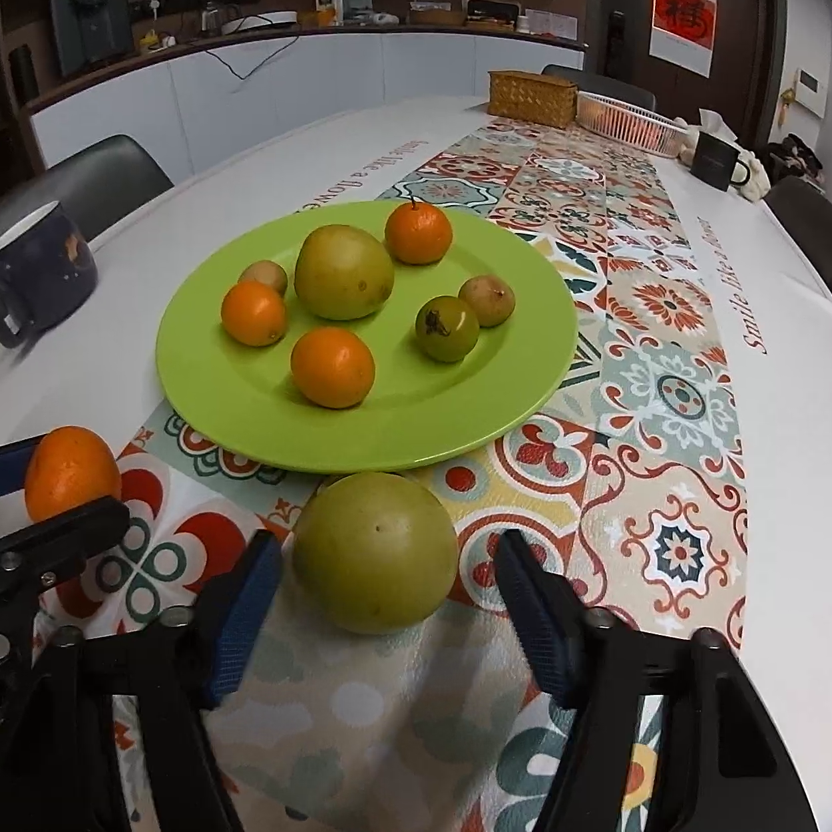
Is the green fruit near [375, 550] slimmer than 3 centimeters?
A. No
B. Yes
A.
In the image, to move the green plate near [423, 413] to the green fruit near [375, 550], is the direction down or up?
A. down
B. up
A.
The green plate near [423, 413] is fixed. To meet it, should the green fruit near [375, 550] go farther from the camera or closer to the camera? Pick one of those two.
A. closer
B. farther
B.
